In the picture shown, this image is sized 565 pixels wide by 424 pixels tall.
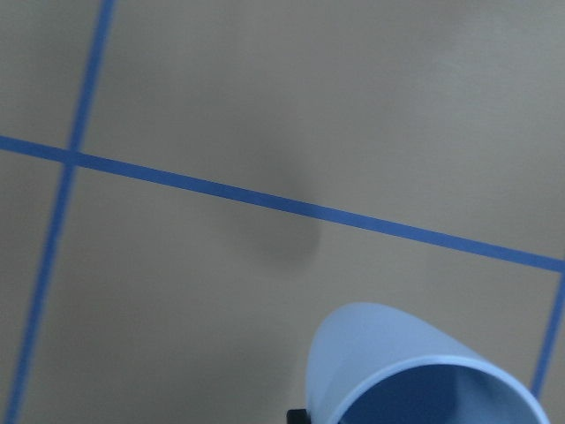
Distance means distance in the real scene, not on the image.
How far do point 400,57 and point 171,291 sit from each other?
0.251m

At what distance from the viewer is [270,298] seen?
320mm

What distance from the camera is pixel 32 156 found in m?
0.305

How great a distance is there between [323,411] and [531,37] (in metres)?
0.320

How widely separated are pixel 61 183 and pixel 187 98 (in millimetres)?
114

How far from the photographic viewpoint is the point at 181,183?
0.312m

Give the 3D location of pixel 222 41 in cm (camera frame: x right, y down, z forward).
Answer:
(-4.6, -12.9, 30.8)

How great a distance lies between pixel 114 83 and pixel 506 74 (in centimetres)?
30.1

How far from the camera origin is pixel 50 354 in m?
0.313

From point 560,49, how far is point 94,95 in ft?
1.184

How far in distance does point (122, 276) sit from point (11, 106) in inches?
5.93

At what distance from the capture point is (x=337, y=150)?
0.317 metres

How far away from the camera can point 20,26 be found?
0.987 ft

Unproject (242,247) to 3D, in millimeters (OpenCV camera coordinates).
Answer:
(-31, 26, 317)

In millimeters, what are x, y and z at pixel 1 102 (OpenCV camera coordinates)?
(-209, -83, 303)

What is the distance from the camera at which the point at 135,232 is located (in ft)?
1.024

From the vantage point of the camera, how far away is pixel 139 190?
1.020ft

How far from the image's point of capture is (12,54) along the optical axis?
30.1 centimetres
